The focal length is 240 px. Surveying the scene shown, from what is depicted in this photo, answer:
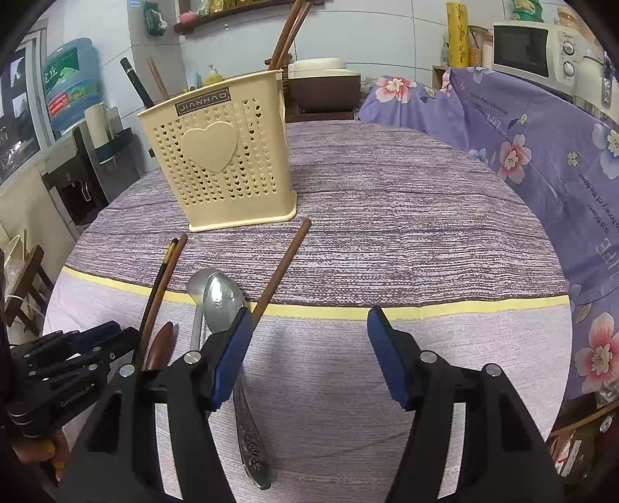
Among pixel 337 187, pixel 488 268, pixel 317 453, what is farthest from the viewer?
pixel 337 187

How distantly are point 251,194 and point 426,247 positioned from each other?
0.594 ft

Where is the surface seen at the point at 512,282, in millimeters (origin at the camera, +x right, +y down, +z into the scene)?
(185, 30, 158)

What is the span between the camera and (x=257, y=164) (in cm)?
21.0

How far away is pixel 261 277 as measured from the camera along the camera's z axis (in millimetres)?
203

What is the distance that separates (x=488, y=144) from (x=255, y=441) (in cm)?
93.1

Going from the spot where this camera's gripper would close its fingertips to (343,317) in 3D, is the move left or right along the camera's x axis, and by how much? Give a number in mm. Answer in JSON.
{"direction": "right", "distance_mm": 23}

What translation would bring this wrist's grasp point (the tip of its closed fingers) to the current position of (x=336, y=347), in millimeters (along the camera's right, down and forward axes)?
(17, 29, 21)

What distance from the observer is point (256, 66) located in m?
0.90

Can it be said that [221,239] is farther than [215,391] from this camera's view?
Yes

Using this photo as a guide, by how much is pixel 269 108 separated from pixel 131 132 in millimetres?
949

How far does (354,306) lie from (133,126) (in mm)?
1113

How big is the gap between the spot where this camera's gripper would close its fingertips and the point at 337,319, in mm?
44

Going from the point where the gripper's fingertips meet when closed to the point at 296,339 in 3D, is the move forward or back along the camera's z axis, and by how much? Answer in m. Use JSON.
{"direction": "forward", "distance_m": 0.029}

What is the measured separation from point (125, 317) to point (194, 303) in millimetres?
85

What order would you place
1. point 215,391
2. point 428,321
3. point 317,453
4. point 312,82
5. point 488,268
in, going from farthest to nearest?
1. point 312,82
2. point 488,268
3. point 428,321
4. point 317,453
5. point 215,391

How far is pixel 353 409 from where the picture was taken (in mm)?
117

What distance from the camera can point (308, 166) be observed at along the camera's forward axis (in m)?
0.35

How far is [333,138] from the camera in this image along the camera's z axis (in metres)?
0.44

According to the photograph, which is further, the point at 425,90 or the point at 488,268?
the point at 425,90

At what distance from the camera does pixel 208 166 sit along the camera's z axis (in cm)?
20.6

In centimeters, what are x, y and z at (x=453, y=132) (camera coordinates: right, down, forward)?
(50.9, -41.7, 65.5)

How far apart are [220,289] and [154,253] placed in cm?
14.2

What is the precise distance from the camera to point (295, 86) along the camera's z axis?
0.62m

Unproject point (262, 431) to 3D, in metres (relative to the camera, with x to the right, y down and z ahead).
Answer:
(-0.029, 0.110, 0.111)

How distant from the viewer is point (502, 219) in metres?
0.22

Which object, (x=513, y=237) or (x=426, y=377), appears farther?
(x=513, y=237)
